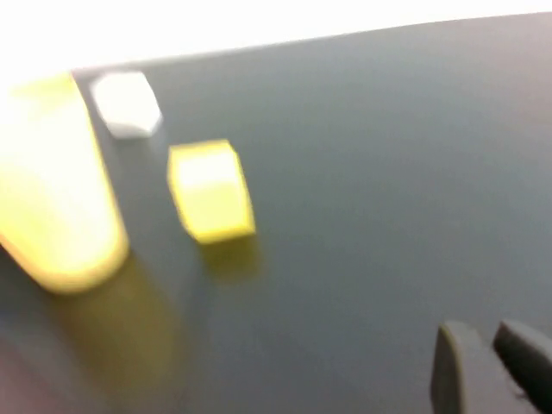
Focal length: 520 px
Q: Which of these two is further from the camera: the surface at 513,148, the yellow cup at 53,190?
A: the surface at 513,148
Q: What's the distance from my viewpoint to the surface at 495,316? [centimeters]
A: 23.1 cm
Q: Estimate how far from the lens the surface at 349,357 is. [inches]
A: 9.0 in
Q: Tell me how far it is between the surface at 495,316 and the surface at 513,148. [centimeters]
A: 14.0 cm
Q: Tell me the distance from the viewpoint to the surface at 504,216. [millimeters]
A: 280 mm
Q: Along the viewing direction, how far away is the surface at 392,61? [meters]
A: 0.466 m
